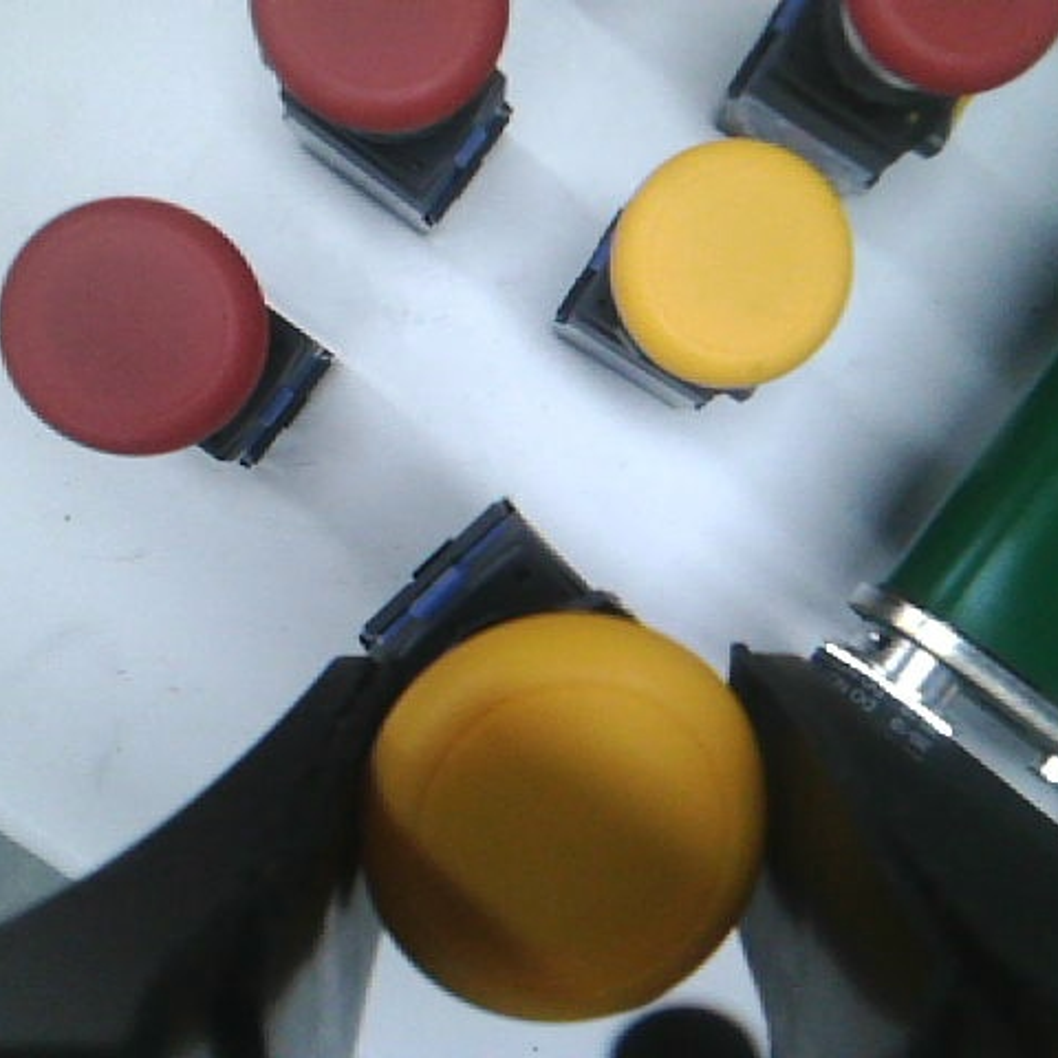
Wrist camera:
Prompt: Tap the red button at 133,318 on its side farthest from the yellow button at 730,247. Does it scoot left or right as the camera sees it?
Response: Right.

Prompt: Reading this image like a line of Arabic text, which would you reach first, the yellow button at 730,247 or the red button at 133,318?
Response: The yellow button.

